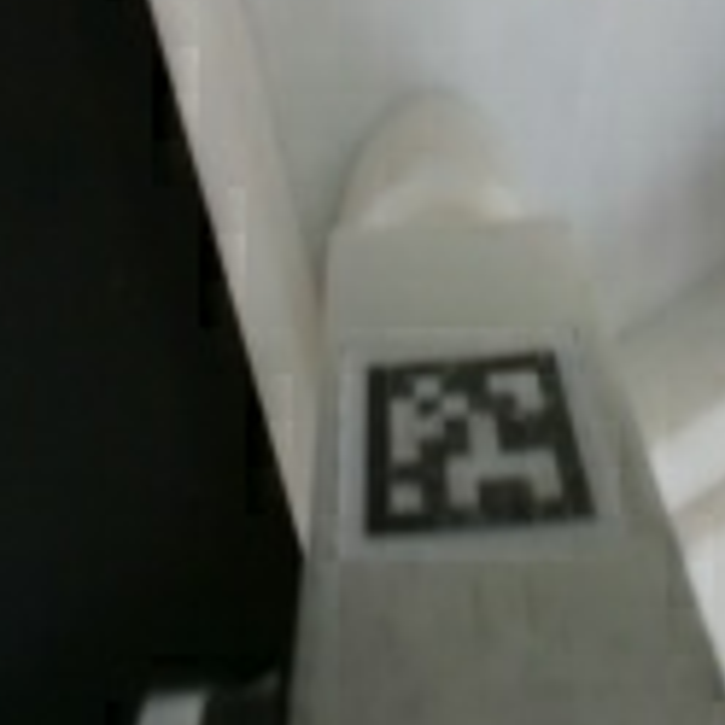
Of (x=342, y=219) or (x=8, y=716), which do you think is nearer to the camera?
(x=342, y=219)

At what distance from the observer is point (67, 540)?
164 millimetres

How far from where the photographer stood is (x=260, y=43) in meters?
0.147

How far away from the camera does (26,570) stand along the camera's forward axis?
0.166 meters

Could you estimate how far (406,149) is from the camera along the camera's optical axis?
0.441 feet

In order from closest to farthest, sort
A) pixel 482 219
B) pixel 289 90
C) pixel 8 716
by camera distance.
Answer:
1. pixel 482 219
2. pixel 289 90
3. pixel 8 716

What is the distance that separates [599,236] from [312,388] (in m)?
0.052

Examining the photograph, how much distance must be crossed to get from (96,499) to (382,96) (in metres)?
0.063

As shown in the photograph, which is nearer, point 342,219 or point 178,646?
point 342,219

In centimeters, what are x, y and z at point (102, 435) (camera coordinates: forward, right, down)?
(16.0, -4.3, 0.7)

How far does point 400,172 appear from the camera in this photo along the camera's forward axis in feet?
0.427

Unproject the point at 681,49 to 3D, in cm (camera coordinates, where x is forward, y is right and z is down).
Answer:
(14.5, 5.2, -2.9)

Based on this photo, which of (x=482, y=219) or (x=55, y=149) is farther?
(x=55, y=149)

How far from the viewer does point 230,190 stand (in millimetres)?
125

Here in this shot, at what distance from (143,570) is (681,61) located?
0.103 meters

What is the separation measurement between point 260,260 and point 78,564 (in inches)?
2.28

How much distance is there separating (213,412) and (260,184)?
3.5 cm

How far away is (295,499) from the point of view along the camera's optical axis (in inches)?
5.27

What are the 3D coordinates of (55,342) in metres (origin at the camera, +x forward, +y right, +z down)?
(0.157, -0.050, -0.002)

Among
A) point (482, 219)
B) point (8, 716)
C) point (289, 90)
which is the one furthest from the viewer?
point (8, 716)

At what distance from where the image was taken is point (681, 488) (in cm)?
13.3

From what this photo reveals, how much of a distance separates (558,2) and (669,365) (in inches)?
1.46

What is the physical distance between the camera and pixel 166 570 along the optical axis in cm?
16.5
